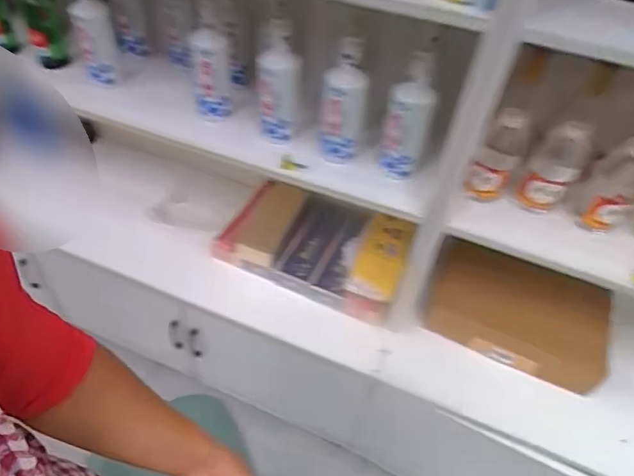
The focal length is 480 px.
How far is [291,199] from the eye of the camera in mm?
1164

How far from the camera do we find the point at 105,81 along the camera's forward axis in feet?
3.70

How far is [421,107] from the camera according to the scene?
0.84m

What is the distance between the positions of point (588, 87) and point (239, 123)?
0.64 m

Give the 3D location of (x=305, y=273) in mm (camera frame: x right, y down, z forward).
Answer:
(-27, 85, 1137)

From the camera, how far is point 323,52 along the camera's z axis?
35.71 inches

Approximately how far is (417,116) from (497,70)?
8.68 inches

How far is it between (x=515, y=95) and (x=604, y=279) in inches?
12.75

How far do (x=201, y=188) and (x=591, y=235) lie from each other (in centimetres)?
103.8

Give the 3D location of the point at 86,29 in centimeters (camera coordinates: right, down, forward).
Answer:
(-48.6, -43.8, 100.3)

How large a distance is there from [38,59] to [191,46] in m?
0.40

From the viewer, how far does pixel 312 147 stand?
968 millimetres

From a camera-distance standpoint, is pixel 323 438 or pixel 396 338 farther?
pixel 323 438

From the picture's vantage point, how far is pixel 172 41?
1.19 m

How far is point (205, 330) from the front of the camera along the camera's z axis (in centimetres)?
118.3

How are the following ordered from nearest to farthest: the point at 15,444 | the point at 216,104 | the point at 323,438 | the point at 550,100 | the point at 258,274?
1. the point at 15,444
2. the point at 550,100
3. the point at 216,104
4. the point at 258,274
5. the point at 323,438

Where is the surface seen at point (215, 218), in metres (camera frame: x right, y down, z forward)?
(-0.289, -0.054, 1.357)

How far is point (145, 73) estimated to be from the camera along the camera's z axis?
1.09 metres

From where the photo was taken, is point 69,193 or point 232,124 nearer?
point 232,124

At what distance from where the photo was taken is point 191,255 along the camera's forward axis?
1262 millimetres

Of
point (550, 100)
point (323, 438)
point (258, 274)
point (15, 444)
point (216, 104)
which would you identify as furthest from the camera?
point (323, 438)

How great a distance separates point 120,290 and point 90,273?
0.09 meters

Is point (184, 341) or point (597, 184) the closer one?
point (597, 184)
